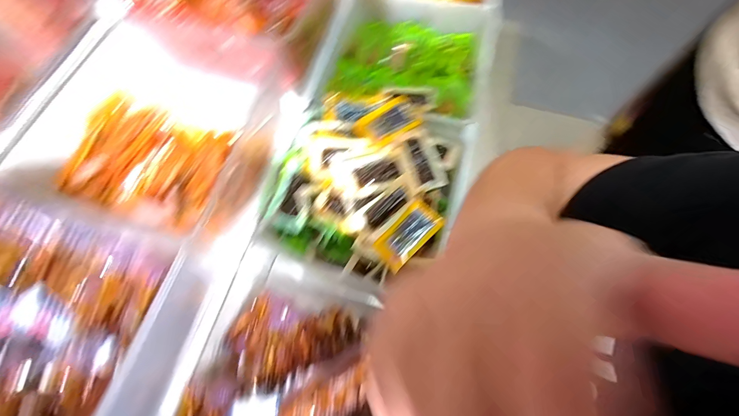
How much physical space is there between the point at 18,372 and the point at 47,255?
12.5 centimetres

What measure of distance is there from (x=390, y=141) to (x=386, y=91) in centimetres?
14.7

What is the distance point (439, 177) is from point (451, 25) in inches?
16.14

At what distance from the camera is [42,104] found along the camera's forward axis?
0.480 m

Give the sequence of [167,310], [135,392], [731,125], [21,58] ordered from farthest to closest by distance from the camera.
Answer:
[731,125], [21,58], [167,310], [135,392]

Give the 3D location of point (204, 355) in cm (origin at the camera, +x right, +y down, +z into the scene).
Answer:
(-23.6, 21.0, 47.7)

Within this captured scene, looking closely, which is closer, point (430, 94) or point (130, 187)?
point (130, 187)

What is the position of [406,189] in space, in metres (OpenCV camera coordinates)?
(0.058, -0.029, 0.524)

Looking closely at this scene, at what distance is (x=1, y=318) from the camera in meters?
0.355

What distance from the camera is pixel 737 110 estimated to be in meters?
0.565

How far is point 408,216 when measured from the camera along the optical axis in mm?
509

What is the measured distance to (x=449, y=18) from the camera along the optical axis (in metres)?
0.734

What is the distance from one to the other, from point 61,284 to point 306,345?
31.5cm

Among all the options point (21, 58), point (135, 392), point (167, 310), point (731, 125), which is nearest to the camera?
point (135, 392)

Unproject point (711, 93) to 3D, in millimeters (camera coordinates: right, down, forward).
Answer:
(597, -199, 582)

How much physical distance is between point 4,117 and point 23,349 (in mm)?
295

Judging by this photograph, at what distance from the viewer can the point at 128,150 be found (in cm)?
49.2

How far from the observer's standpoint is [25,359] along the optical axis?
0.366 meters

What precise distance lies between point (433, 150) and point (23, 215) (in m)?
0.543

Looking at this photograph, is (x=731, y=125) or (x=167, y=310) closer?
(x=167, y=310)

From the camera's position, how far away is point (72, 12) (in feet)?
1.592

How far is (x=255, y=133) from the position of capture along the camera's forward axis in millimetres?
525

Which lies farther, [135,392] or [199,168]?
[199,168]
